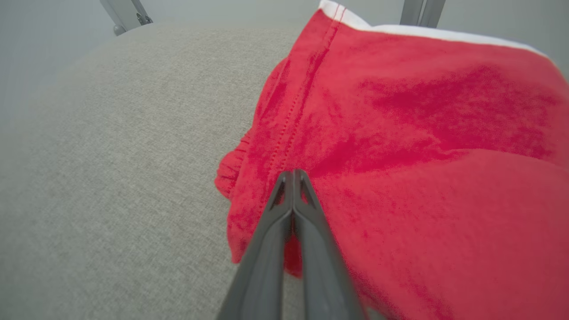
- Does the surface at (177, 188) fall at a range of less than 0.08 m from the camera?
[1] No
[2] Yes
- 1
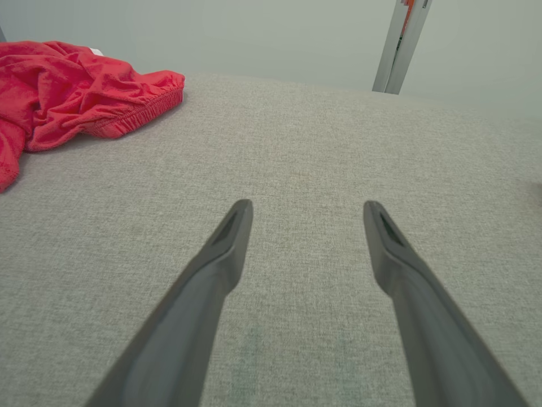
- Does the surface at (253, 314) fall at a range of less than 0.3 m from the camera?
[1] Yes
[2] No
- 1
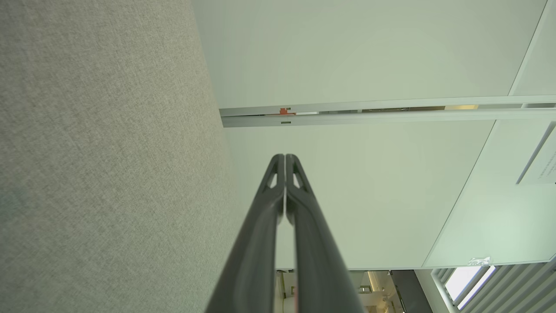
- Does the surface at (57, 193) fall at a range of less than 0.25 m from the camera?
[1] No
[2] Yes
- 2
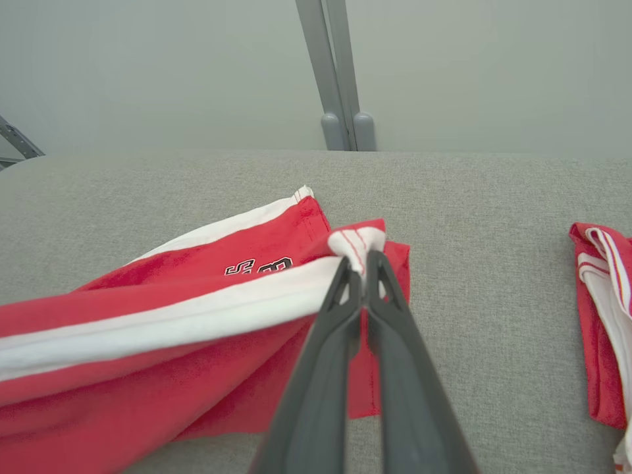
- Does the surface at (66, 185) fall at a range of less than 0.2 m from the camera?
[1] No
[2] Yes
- 1
